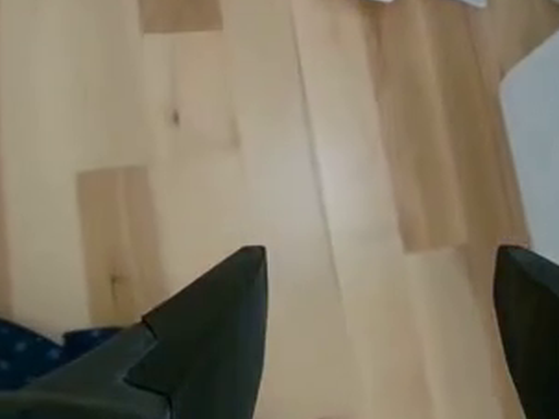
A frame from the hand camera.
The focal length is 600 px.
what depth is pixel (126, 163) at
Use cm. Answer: Approximately 32.9 centimeters.
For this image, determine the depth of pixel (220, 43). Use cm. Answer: Approximately 34.9 centimeters.
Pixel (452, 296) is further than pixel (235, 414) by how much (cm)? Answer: Approximately 27.3 centimeters.
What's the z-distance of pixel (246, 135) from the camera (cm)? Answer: Approximately 34.6 centimeters.
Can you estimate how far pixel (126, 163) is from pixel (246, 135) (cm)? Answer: Approximately 6.8 centimeters.
